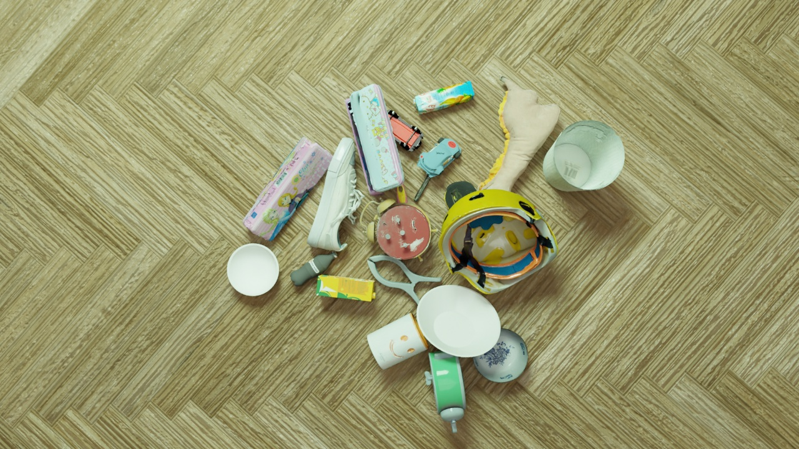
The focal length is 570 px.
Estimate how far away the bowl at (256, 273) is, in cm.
122.8
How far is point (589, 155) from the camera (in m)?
1.085
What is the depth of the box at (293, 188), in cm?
122.3
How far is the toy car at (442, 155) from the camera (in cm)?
120.7
